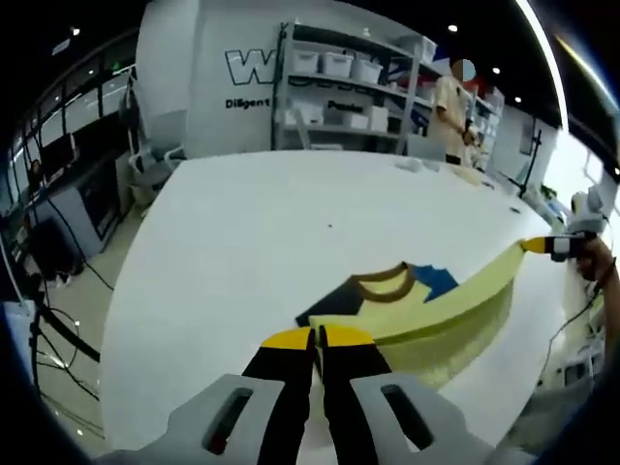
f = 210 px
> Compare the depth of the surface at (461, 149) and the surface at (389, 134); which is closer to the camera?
surface at (461, 149)
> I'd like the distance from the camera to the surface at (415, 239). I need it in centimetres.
46
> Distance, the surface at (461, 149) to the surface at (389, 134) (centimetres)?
103
